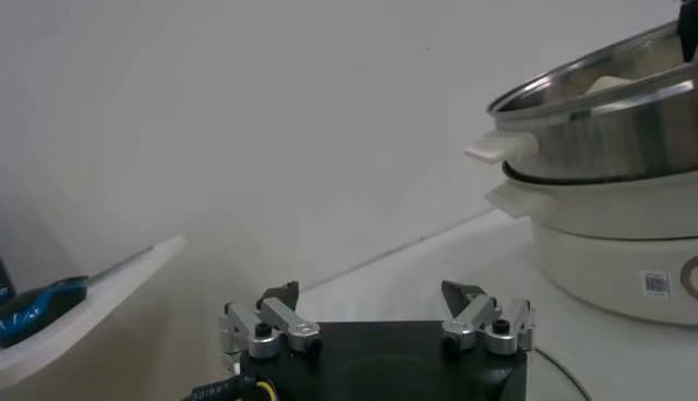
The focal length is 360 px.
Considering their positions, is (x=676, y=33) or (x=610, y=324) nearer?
(x=610, y=324)

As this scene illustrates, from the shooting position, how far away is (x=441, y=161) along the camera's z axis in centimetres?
66.7

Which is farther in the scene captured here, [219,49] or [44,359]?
[219,49]

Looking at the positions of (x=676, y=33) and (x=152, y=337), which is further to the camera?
(x=152, y=337)

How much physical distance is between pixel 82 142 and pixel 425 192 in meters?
0.63

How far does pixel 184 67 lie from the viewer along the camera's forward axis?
0.61 metres

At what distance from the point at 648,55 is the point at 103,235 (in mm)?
896

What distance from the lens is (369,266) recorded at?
688mm

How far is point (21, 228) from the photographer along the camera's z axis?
665mm

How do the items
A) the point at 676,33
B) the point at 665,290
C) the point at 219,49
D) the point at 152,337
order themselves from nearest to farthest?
the point at 665,290
the point at 676,33
the point at 219,49
the point at 152,337

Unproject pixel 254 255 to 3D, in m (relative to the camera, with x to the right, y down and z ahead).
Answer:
(-0.183, 0.095, 0.695)

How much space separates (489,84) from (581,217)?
40.3cm

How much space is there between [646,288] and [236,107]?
1.983 ft

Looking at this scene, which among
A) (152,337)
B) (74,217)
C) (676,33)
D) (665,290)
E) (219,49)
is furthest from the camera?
(152,337)

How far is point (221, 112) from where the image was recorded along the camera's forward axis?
2.065 ft

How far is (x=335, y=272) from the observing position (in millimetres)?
710

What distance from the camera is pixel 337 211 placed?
681mm

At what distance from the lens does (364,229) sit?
0.69 m

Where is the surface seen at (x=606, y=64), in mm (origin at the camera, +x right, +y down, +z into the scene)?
(329, -181, 455)

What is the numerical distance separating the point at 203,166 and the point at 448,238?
1.520 feet

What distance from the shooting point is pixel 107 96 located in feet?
2.02

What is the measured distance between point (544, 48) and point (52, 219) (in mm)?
945

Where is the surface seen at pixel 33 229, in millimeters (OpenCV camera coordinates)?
(-590, 43, 666)
